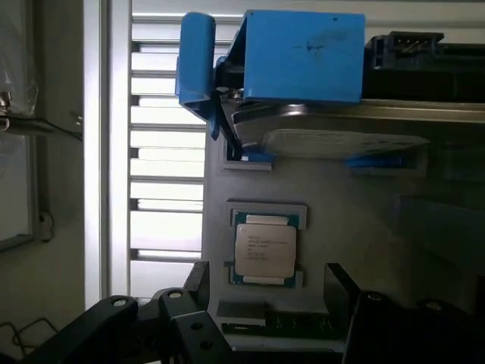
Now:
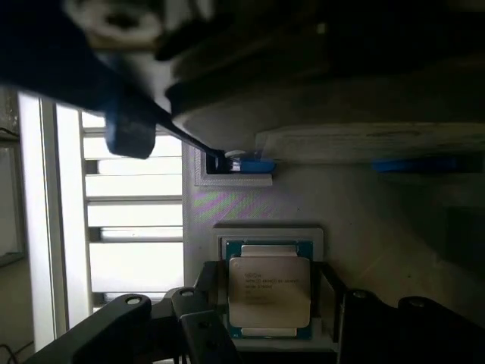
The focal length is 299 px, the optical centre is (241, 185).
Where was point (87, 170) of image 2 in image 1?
[131, 155]
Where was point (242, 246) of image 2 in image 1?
[247, 216]
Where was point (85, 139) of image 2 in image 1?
[132, 131]
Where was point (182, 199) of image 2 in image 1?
[203, 180]
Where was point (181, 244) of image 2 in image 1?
[200, 214]
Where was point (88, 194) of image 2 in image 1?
[131, 173]
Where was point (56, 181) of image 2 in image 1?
[107, 162]
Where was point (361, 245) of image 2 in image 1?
[336, 220]
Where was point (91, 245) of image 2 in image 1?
[131, 212]
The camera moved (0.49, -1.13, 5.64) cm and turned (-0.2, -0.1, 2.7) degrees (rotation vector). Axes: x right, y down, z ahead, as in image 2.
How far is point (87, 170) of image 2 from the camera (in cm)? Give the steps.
Match in image 1: (131, 155)
Lens distortion: small
With the camera's turn undone = (131, 155) rotated by (0.2, 0.1, -2.7) degrees = (130, 159)
Disparity in x = 130 - 87 = 43 px
Pixels from centre = 130 - 241 = -111 px
Depth = (focal length * move right - pixels from centre * move ahead) / disparity = (299 * 0.49 - (-111) * 5.64) / 43 = (146.51 - (-626.04)) / 43 = 772.55 / 43 = 18.0 cm
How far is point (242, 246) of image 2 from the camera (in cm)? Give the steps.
Match in image 1: (247, 216)
Lens distortion: small
With the camera's turn undone = (247, 216) rotated by (0.2, 0.1, -2.7) degrees = (249, 215)
Disparity in y = 215 - 246 = -31 px
Pixels from centre = 215 - 185 = 30 px
Depth = (focal length * move down - pixels from centre * move ahead) / disparity = (299 * (-1.13) - 30 * 5.64) / (-31) = (-337.87 - 169.2) / (-31) = -507.07 / (-31) = 16.4 cm
